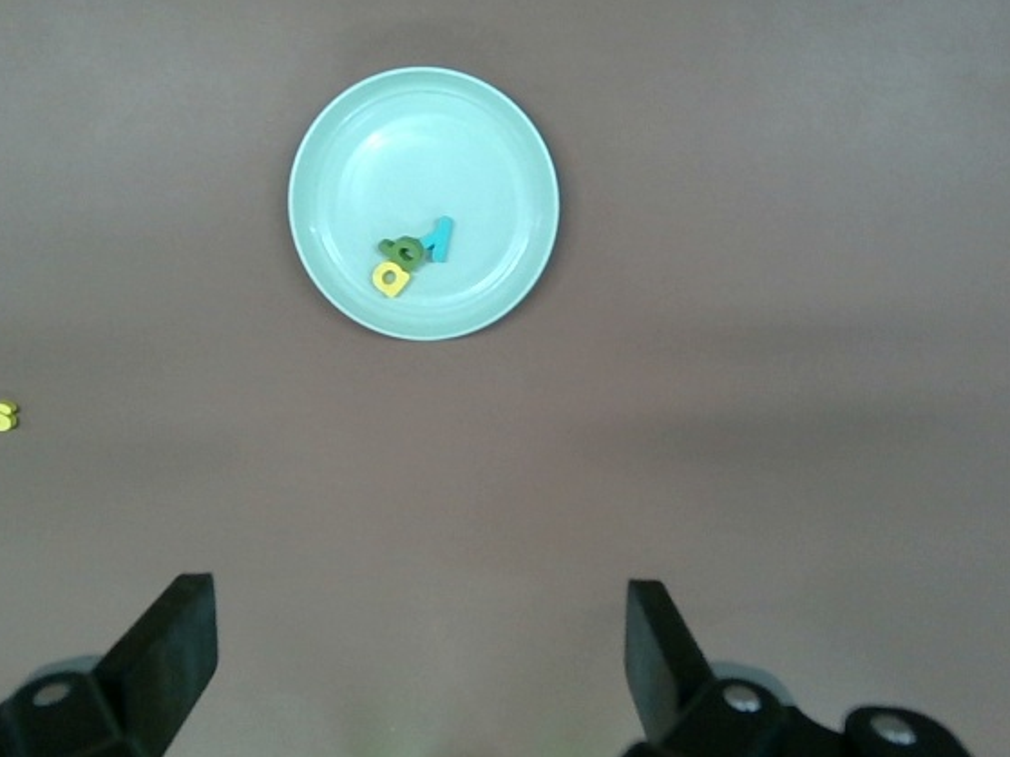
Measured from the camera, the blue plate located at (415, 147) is 20.5 in away.
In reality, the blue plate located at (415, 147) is 7.8 in wide.
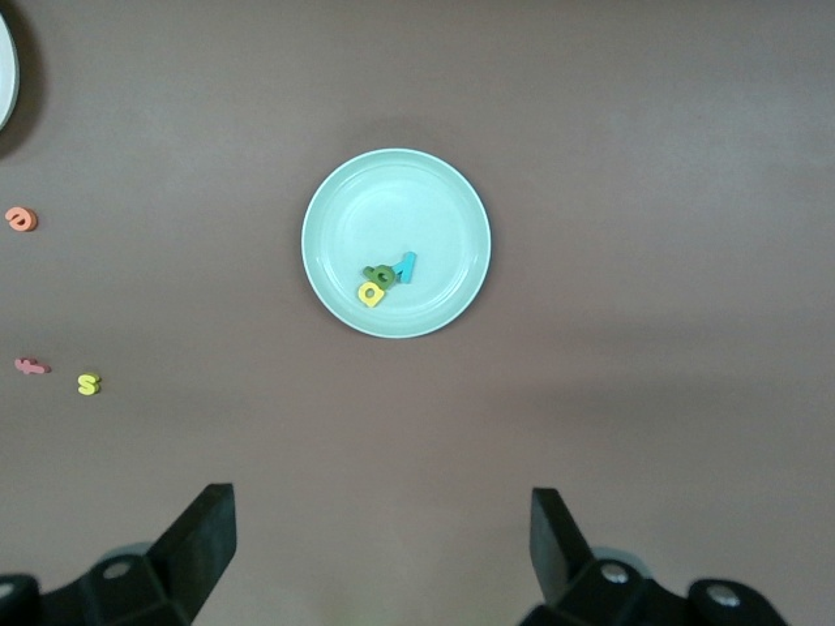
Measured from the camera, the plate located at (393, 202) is 21.2 in away.
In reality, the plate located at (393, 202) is 7.8 in wide.
